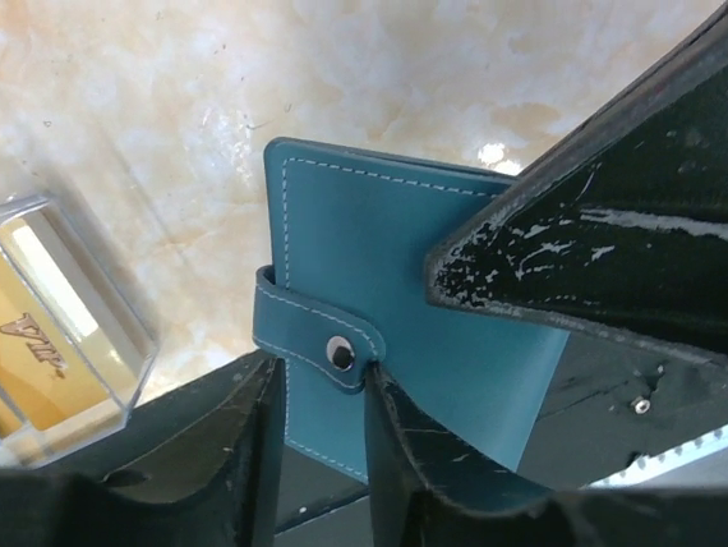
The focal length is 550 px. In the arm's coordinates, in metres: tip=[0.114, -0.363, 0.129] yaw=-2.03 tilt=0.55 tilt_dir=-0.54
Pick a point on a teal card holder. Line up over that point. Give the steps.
Teal card holder: pixel (408, 230)
Where the gripper would land: (319, 378)
Offset right in the picture ≈ 0.019 m
Offset up in the picture ≈ 0.042 m
Picture right, in the arm's axes = (cos(yaw), sin(yaw)) = (cos(-2.03), sin(-2.03)) = (-0.443, -0.896)
Picture up, in the arm's axes = (-sin(yaw), cos(yaw)) = (0.896, -0.443)
Move = offset right × picture right + offset up × picture up = 0.019 × (-0.443, -0.896) + 0.042 × (0.896, -0.443) = (0.029, -0.036) m
Target = tip + move = (0.114, -0.363) + (0.029, -0.036) = (0.143, -0.399) m
Distance to move = √(0.029² + (-0.036)²) = 0.046 m
Lined up already (within 0.02 m)? 0.046 ≥ 0.02, so no
